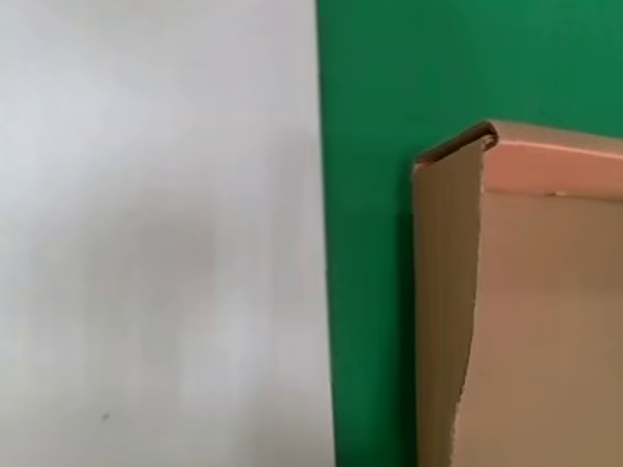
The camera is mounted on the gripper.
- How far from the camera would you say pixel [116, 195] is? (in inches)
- 8.8 inches
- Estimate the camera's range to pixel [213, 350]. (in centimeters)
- 22.3 centimeters
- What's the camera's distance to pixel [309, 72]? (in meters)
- 0.252 meters
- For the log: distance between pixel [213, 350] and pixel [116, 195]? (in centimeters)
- 5.7 centimeters
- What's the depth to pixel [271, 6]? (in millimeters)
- 252 millimeters
